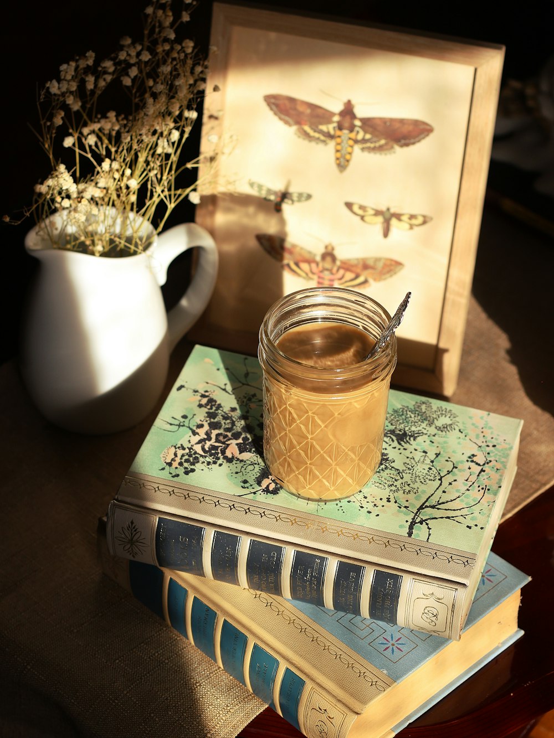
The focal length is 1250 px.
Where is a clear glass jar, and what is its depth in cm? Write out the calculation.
Location: (324, 390)
Endpoints: (321, 500), (327, 287)
Size in pixels = √((327 − 321)² + (500 − 287)²) = 213 px
Physical size ≈ 11.0 cm
Distance from the camera = focal length × physical size / size in pixels = 1250 × 11.0 / 213 = 64.6 cm
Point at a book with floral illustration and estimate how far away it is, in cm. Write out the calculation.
Location: (314, 540)
Endpoints: (125, 478), (497, 525)
Size in pixels = √((497 − 125)² + (525 − 478)²) = 375 px
Physical size ≈ 19.8 cm
Distance from the camera = focal length × physical size / size in pixels = 1250 × 19.8 / 375 = 66.0 cm
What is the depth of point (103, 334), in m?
0.743
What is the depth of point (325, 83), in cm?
77.6
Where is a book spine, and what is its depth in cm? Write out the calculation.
Location: (287, 571)
Endpoints: (107, 524), (462, 613)
Size in pixels = √((462 − 107)² + (613 − 524)²) = 366 px
Physical size ≈ 18.9 cm
Distance from the camera = focal length × physical size / size in pixels = 1250 × 18.9 / 366 = 64.5 cm
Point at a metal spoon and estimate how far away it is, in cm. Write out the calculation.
Location: (390, 327)
Endpoints: (367, 360), (411, 292)
Size in pixels = √((411 − 367)² + (360 − 292)²) = 81 px
Physical size ≈ 4.1 cm
Distance from the camera = focal length × physical size / size in pixels = 1250 × 4.1 / 81 = 63.3 cm
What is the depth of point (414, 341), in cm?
83.0
